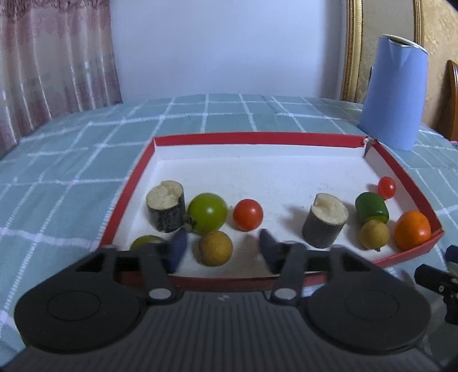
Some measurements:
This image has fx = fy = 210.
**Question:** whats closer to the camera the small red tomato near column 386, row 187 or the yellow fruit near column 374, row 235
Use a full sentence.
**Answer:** The small red tomato near column 386, row 187 and the yellow fruit near column 374, row 235 differ in depth, and the closer of them is the yellow fruit.

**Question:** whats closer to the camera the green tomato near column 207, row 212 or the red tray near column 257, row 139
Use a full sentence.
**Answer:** The green tomato near column 207, row 212 and the red tray near column 257, row 139 differ in depth, and the closer of them is the green tomato.

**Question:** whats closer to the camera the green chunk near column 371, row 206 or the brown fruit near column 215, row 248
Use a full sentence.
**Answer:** The green chunk near column 371, row 206 and the brown fruit near column 215, row 248 differ in depth, and the closer of them is the brown fruit.

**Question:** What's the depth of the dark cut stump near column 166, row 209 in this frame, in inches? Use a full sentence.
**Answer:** The dark cut stump near column 166, row 209 lies at roughly 6.6 inches from the camera.

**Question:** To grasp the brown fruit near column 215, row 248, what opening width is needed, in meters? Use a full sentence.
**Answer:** The brown fruit near column 215, row 248 is roughly 0.025 meters across.

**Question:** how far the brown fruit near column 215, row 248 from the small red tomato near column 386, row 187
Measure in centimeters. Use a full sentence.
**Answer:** The actual distance between the brown fruit near column 215, row 248 and the small red tomato near column 386, row 187 is close to 21.0 centimeters.

